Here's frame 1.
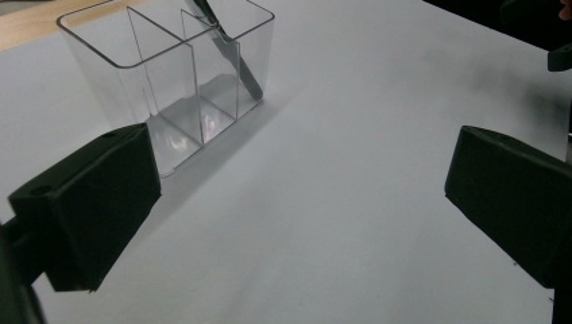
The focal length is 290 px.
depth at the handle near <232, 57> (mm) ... 205
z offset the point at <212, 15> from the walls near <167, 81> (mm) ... 54
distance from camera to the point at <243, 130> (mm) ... 265
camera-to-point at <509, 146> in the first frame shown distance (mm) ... 70
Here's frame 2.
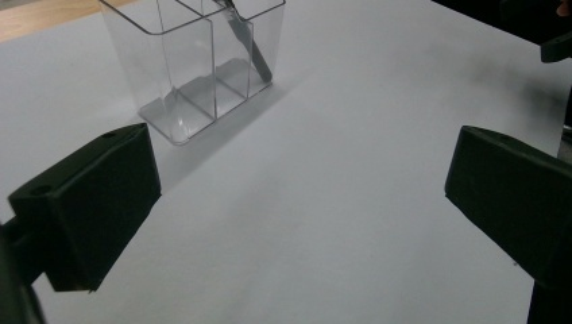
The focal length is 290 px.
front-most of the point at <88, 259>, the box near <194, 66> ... point at <88, 259>
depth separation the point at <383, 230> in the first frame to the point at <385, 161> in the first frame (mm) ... 41
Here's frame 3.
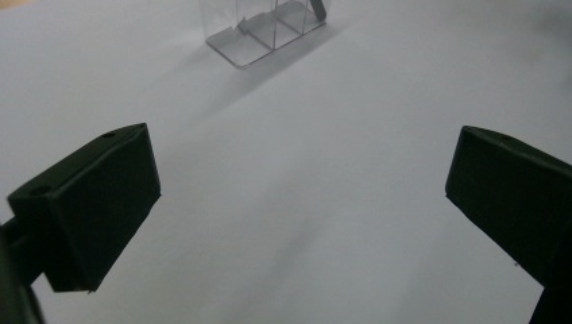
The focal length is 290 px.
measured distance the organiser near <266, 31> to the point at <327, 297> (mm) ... 222
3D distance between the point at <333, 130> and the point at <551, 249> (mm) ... 191
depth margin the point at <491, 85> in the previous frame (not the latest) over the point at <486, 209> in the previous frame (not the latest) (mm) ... 299
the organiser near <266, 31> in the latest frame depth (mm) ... 264
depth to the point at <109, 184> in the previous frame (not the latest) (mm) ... 68
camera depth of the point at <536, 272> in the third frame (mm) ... 65
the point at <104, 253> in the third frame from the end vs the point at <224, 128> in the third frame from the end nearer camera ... point at <104, 253> in the third frame from the end
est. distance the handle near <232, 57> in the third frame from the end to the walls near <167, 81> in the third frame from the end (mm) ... 55
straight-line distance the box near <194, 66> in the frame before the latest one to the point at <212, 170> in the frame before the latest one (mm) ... 81
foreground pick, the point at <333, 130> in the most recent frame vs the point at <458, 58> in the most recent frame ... point at <333, 130> in the most recent frame
